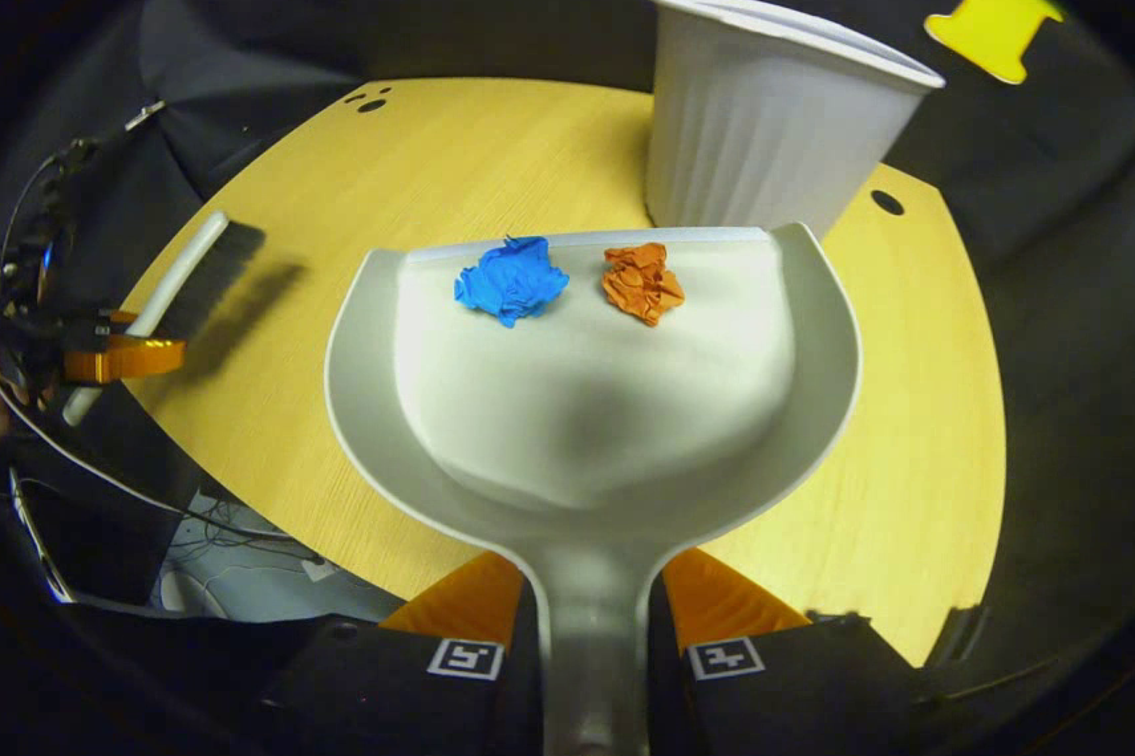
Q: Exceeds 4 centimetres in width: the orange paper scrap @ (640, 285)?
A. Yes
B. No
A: B
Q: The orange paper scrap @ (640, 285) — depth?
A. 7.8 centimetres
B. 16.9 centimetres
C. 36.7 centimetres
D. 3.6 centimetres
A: B
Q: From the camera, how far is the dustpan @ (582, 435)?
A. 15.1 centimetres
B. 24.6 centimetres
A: A
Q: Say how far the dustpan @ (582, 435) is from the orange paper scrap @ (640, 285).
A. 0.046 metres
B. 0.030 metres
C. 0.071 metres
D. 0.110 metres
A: C
